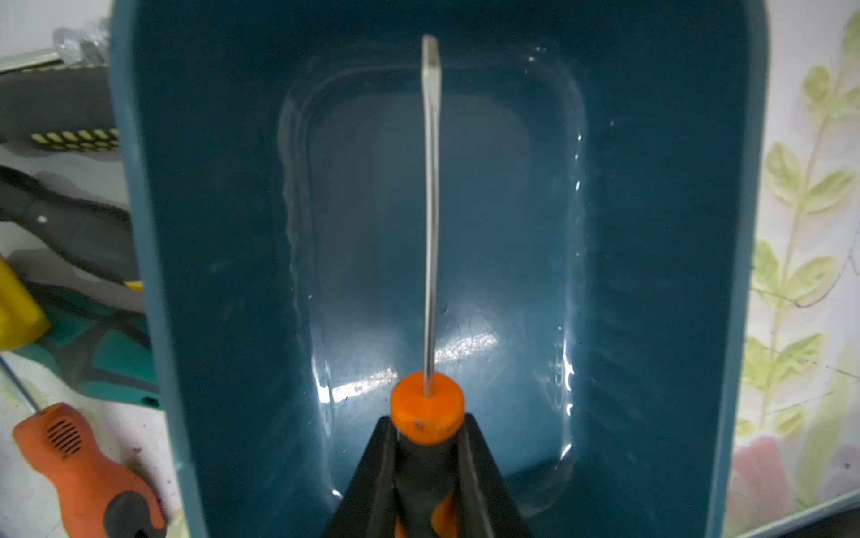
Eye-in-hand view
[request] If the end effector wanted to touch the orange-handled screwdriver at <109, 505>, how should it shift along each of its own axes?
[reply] Left: 5.6 in / down: 2.6 in / forward: 0.5 in
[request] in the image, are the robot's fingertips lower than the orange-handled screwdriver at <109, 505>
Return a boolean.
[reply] False
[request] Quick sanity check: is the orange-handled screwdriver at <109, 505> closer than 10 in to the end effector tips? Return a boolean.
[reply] True
